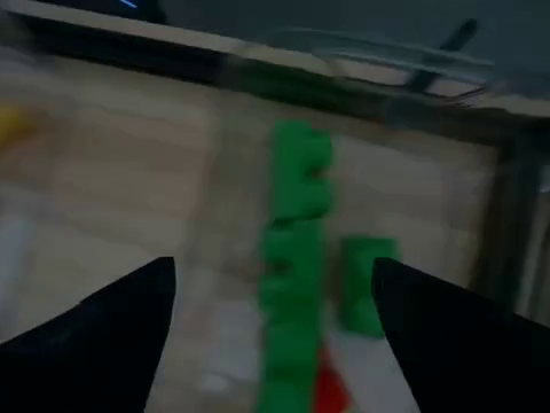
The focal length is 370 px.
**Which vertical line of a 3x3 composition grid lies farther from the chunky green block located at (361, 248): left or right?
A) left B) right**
A

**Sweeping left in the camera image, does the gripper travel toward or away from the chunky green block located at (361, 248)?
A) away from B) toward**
A

